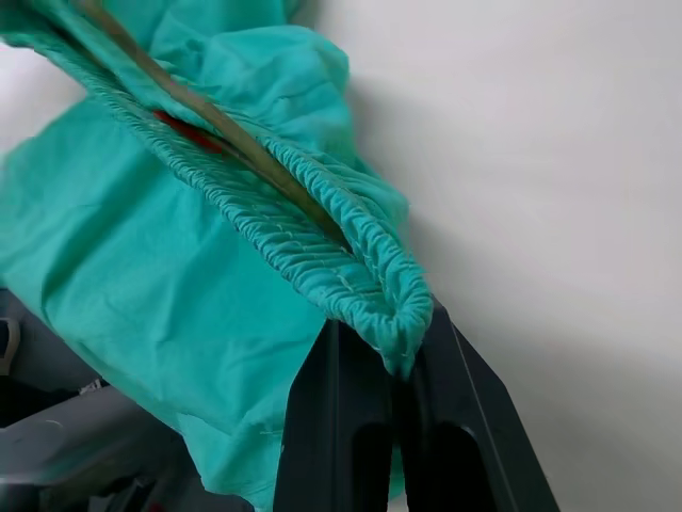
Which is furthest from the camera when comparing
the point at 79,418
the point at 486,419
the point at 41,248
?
the point at 79,418

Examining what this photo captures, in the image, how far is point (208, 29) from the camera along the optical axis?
19.0 centimetres

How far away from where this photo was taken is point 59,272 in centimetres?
18.2

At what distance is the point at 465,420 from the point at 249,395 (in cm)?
8.5

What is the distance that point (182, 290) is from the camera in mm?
157

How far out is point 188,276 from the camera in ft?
0.519

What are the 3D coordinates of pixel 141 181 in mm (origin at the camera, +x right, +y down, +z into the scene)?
(-83, -31, 179)

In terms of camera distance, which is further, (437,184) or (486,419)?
(437,184)

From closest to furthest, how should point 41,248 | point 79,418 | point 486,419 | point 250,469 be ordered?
point 486,419 → point 250,469 → point 41,248 → point 79,418

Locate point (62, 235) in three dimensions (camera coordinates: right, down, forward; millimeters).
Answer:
(-120, -8, 184)

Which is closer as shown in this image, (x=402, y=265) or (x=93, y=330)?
(x=402, y=265)

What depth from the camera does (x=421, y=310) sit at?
0.224ft

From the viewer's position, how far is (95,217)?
18.3 cm

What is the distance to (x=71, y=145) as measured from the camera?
0.636 ft

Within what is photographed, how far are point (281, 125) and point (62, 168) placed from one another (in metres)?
0.123

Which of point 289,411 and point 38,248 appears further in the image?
point 38,248

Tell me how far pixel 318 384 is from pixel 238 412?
0.250 ft

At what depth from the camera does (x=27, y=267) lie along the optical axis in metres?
0.189

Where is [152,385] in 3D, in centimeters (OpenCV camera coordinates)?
(-6.5, 4.7, 15.0)

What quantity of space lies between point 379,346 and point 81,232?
16.9cm

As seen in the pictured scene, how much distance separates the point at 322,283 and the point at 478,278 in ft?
0.323

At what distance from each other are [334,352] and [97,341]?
5.44 inches

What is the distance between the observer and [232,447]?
12.7cm
